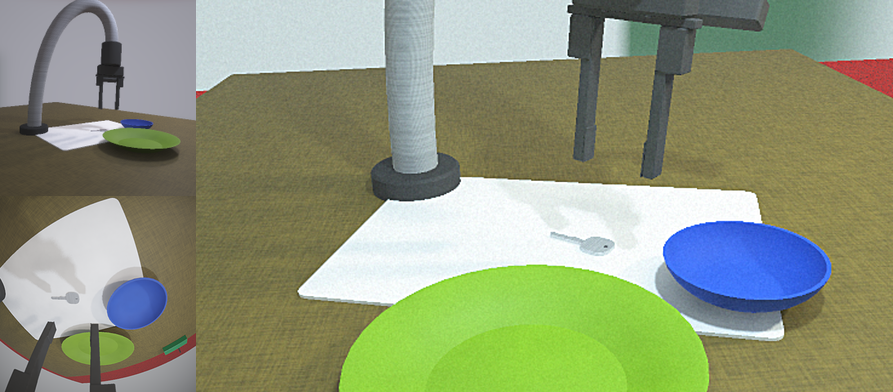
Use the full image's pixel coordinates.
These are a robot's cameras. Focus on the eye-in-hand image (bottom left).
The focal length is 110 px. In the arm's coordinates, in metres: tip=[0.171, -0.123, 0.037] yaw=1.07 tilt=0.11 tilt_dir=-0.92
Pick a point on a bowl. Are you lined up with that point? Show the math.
Bowl: at (136, 303)
Where the gripper would land: (80, 297)
Error right in the image ~ 0.111 m
Error up in the image ~ -0.009 m
Image right, in the arm's axes = (cos(yaw), sin(yaw)) = (cos(1.07), sin(1.07)) = (0.480, 0.877)
Image up, in the arm's axes = (-sin(yaw), cos(yaw)) = (-0.877, 0.480)
Move = error right * image right + error up * image up = 0.111 * (0.480, 0.877) + (-0.009) * (-0.877, 0.480) = (0.061, 0.093) m
New position = tip + move = (0.171, -0.123) + (0.061, 0.093) = (0.232, -0.030) m
Length of the move = sqrt(0.061**2 + 0.093**2) = 0.111 m
Lined up (within 0.02 m)? 0.111 >= 0.02, so no
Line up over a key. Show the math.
Key: at (69, 297)
Where the gripper would land: (80, 297)
Error right in the image ~ -0.021 m
Error up in the image ~ 0.001 m
Image right, in the arm's axes = (cos(yaw), sin(yaw)) = (cos(1.07), sin(1.07)) = (0.480, 0.877)
Image up, in the arm's axes = (-sin(yaw), cos(yaw)) = (-0.877, 0.480)
Move = error right * image right + error up * image up = -0.021 * (0.480, 0.877) + 0.001 * (-0.877, 0.480) = (-0.011, -0.018) m
New position = tip + move = (0.171, -0.123) + (-0.011, -0.018) = (0.160, -0.141) m
Length of the move = sqrt((-0.011)**2 + (-0.018)**2) = 0.021 m
Already lined up (within 0.02 m)? 0.021 >= 0.02, so no
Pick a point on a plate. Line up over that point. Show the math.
Plate: at (108, 348)
Where the gripper would land: (80, 297)
Error right in the image ~ 0.070 m
Error up in the image ~ -0.177 m
Image right, in the arm's axes = (cos(yaw), sin(yaw)) = (cos(1.07), sin(1.07)) = (0.480, 0.877)
Image up, in the arm's axes = (-sin(yaw), cos(yaw)) = (-0.877, 0.480)
Move = error right * image right + error up * image up = 0.070 * (0.480, 0.877) + (-0.177) * (-0.877, 0.480) = (0.189, -0.024) m
New position = tip + move = (0.171, -0.123) + (0.189, -0.024) = (0.360, -0.147) m
Length of the move = sqrt(0.189**2 + (-0.024)**2) = 0.191 m
Already lined up (within 0.02 m)? 0.191 >= 0.02, so no
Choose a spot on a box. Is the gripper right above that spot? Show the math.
Box: at (175, 345)
Where the gripper would land: (80, 297)
Error right in the image ~ 0.325 m
Error up in the image ~ -0.195 m
Image right, in the arm's axes = (cos(yaw), sin(yaw)) = (cos(1.07), sin(1.07)) = (0.480, 0.877)
Image up, in the arm's axes = (-sin(yaw), cos(yaw)) = (-0.877, 0.480)
Move = error right * image right + error up * image up = 0.325 * (0.480, 0.877) + (-0.195) * (-0.877, 0.480) = (0.327, 0.191) m
New position = tip + move = (0.171, -0.123) + (0.327, 0.191) = (0.498, 0.068) m
Length of the move = sqrt(0.327**2 + 0.191**2) = 0.379 m
Lined up (within 0.02 m)? 0.379 >= 0.02, so no
